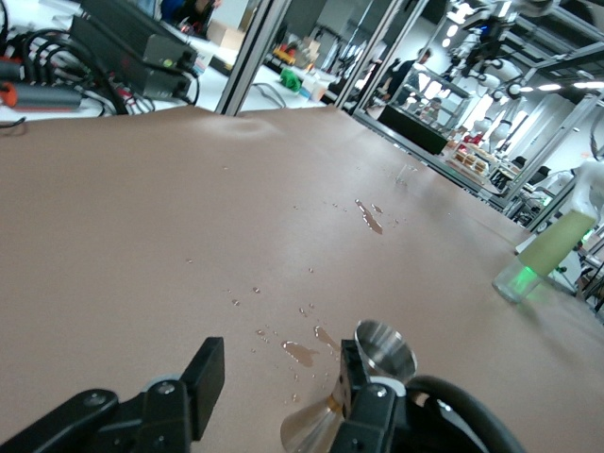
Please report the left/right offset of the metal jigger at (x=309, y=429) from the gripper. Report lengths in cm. Right by 1.3 cm
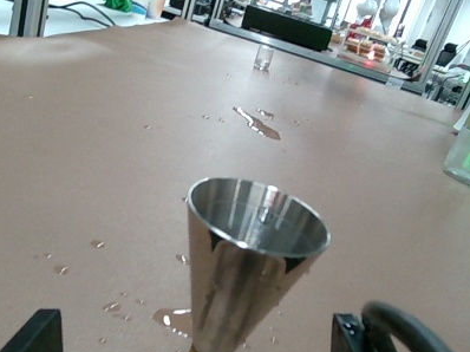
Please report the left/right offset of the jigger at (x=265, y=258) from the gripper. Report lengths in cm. Right by 2.1 cm
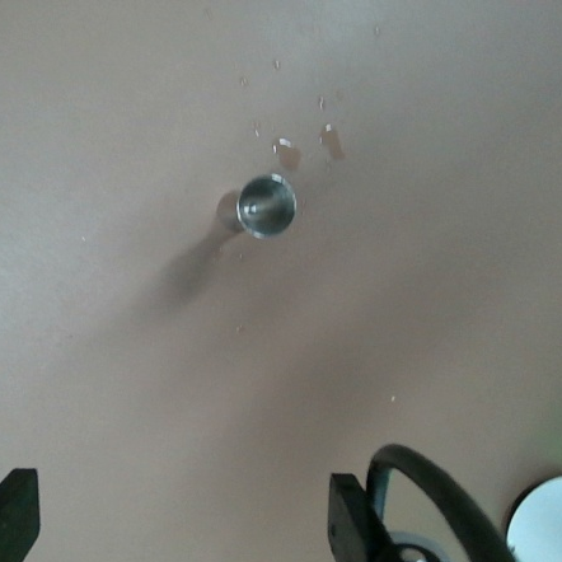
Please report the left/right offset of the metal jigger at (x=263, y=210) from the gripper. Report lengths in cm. Right by 4.9 cm
